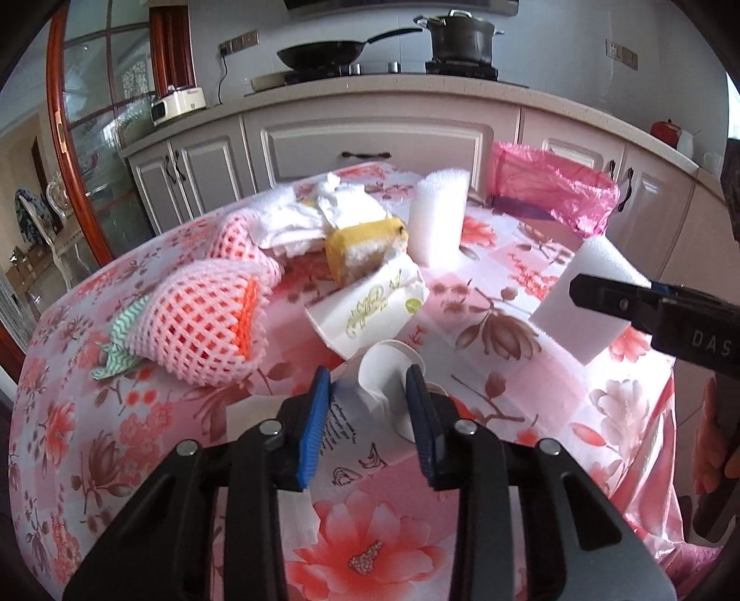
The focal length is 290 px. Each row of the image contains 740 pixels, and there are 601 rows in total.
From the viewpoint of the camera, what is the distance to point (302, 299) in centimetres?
24.5

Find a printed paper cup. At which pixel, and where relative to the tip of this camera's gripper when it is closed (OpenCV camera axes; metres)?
[375,310], offset (0.005, -0.031, 0.065)

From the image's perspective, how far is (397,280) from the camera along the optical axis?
0.659 feet

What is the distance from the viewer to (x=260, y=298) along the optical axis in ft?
0.61

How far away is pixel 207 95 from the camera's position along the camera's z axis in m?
1.04

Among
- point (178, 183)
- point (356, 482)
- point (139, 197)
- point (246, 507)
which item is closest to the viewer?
point (246, 507)

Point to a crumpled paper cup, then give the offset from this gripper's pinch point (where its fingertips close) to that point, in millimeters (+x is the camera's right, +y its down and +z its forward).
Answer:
(384, 375), offset (7, -6, -16)

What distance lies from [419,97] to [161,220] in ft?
3.92

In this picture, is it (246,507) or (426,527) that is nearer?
(246,507)

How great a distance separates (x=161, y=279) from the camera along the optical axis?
0.29 meters

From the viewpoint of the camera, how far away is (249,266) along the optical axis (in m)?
0.17

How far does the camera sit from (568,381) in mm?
169

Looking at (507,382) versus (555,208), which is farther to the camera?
(555,208)

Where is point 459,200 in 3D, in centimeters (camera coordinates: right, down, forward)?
(8.4, -9.6, 24.4)

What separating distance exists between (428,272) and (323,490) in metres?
0.21

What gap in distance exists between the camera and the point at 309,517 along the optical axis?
0.355 feet

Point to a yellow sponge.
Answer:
(361,250)

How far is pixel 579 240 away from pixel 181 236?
0.60 meters

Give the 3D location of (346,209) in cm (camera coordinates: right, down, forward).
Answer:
(-1.8, -7.9, 22.7)

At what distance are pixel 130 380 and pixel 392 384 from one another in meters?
0.24
